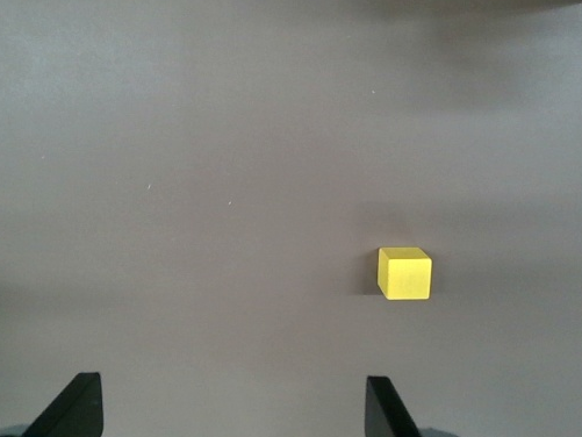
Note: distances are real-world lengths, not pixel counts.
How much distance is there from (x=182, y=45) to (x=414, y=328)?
44.7 cm

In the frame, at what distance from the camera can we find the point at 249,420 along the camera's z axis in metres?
0.61

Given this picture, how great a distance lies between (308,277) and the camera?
22.41 inches

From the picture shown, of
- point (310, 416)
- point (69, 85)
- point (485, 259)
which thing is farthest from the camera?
point (310, 416)

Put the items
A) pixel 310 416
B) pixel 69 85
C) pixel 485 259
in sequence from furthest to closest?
pixel 310 416, pixel 485 259, pixel 69 85

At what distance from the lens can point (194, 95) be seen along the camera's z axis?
20.23 inches

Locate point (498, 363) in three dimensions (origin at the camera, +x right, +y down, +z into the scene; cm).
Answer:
(27.5, 19.2, 60.4)

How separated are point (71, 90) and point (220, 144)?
183 mm

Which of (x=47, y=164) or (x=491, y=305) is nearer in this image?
(x=47, y=164)

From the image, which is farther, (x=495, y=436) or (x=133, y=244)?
(x=495, y=436)

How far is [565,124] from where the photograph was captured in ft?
1.75

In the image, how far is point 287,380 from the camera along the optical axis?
602 mm

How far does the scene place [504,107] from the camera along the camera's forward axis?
52.8 cm

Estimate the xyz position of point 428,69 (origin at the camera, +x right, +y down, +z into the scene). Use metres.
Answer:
(0.154, -0.168, 0.515)

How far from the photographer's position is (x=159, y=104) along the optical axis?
1.688 feet

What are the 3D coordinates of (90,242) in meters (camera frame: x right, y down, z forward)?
(-0.252, 0.030, 0.550)

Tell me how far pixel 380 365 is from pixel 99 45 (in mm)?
525

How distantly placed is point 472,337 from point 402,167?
9.65 inches

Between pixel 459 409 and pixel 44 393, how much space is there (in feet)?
1.87

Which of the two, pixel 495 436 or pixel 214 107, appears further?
pixel 495 436

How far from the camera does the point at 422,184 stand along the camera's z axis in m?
0.55

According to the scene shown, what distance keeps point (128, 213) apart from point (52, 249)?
111mm

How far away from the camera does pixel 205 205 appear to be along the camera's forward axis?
21.41 inches
